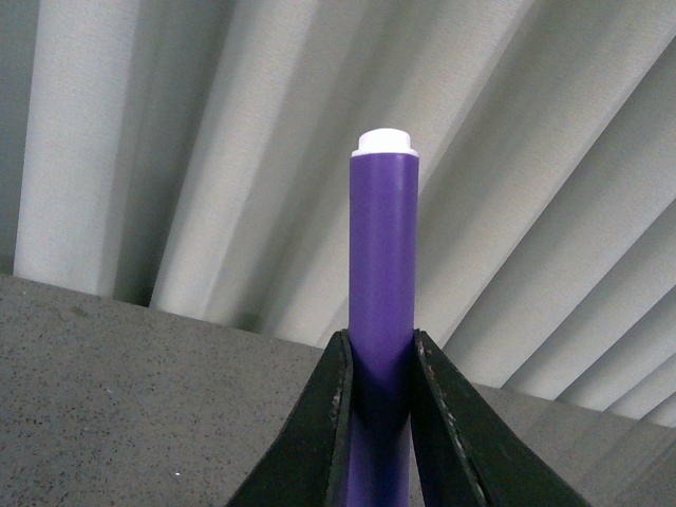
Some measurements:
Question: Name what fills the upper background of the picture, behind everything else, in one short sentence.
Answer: It is a pale grey curtain with deep folds.

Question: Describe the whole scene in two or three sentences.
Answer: Two dark gripper fingers hold a purple, marker-like cylinder with a white end upright in the foreground. Behind it is a speckled dark grey surface, with pale grey folded curtain-like fabric hanging at the back.

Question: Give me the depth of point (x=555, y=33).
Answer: 36.4 cm

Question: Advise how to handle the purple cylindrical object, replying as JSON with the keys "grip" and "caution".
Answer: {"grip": "Hold it firmly around the sides with a finger on each side, keeping it upright", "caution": "Avoid squeezing too hard or letting it twist, as its smooth round body could slip"}

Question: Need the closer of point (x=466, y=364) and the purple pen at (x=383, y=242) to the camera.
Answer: the purple pen at (x=383, y=242)

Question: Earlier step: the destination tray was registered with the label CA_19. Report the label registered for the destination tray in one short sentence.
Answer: The destination tray's label is CA_19.

